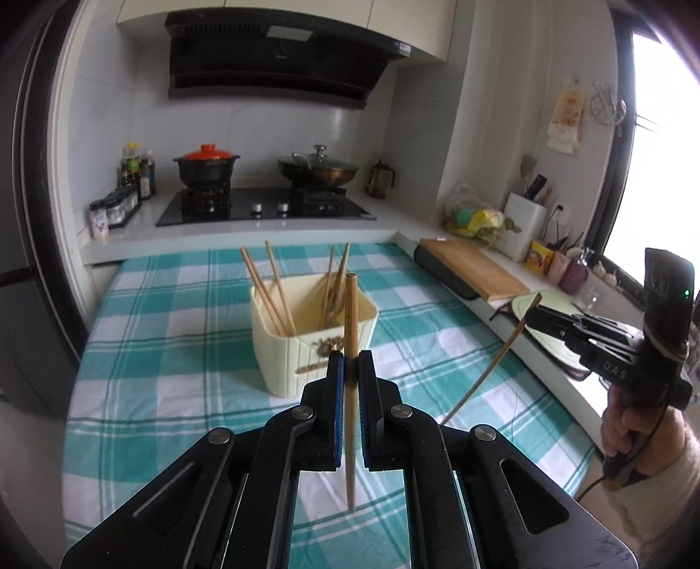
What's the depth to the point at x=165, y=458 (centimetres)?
roughly 23.9 centimetres
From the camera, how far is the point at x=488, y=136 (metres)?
roughly 0.899 metres
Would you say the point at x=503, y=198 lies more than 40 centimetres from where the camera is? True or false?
true
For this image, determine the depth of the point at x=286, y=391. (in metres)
roughly 0.366 metres
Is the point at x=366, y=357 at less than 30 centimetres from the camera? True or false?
true
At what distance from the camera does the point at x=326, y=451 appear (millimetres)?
roughly 68 millimetres
